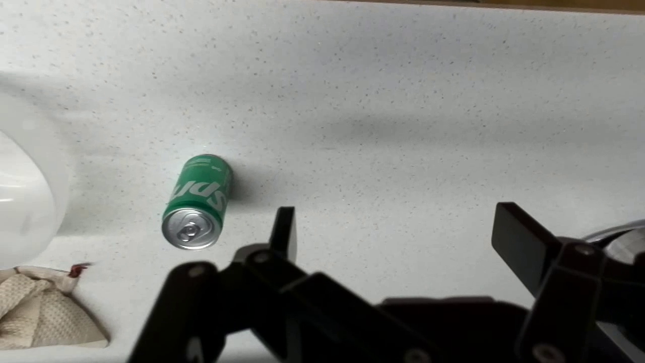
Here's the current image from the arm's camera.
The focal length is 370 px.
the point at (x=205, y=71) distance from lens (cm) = 37.7
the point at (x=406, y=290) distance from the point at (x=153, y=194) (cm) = 40.3
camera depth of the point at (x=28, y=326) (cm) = 47.1
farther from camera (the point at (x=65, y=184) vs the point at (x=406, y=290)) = point at (x=406, y=290)
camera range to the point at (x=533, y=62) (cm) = 41.0
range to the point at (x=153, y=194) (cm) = 45.0
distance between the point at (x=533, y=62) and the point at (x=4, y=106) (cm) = 54.6
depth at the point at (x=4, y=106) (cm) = 35.4
